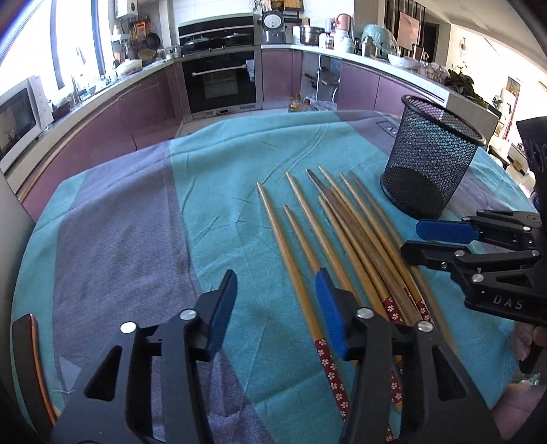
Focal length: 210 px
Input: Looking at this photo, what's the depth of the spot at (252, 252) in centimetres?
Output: 14.1 cm
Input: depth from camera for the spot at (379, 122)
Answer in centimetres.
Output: 29.3 cm
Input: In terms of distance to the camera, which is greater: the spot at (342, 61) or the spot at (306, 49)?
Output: the spot at (306, 49)
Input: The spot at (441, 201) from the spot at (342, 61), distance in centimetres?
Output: 142.6 cm
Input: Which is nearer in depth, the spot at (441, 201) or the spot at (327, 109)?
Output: the spot at (441, 201)
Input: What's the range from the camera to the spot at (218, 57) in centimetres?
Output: 160.4 cm
